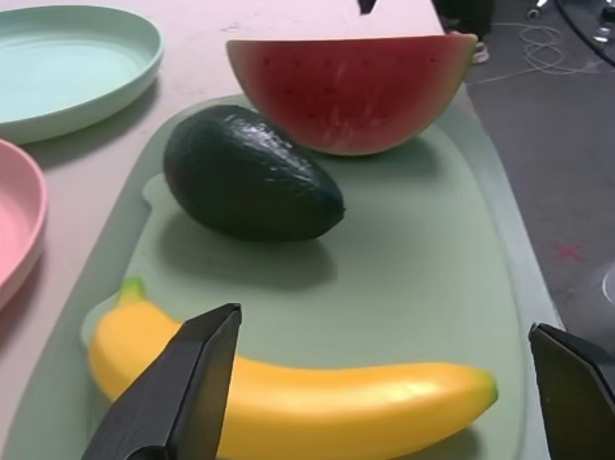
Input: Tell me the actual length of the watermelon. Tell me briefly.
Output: Maybe 10.8 centimetres.
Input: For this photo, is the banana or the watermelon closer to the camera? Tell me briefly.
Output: Should be the banana.
